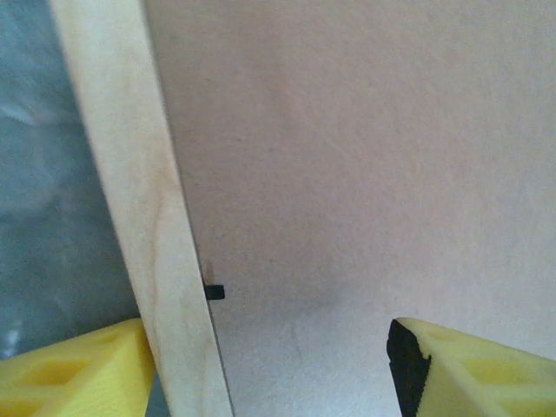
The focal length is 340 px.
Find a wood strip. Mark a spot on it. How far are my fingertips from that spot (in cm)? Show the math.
Where the fingertips would meet: pixel (278, 335), depth ≈ 9.4 cm
Wood strip: pixel (102, 32), depth ≈ 6.0 cm
Forward = object depth - fingertip depth = 6.0 - 9.4 = -3.4 cm
Right of the fingertips ≈ -3.1 cm
Down from the fingertips ≈ -6.6 cm
Total distance = sqrt(forward^2 + right^2 + down^2) = sqrt((-3.4)^2 + (-3.1)^2 + (-6.6)^2) = 8.0 cm
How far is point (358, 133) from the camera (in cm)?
10.5
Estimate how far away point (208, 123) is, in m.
0.088
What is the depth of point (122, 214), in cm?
6.7
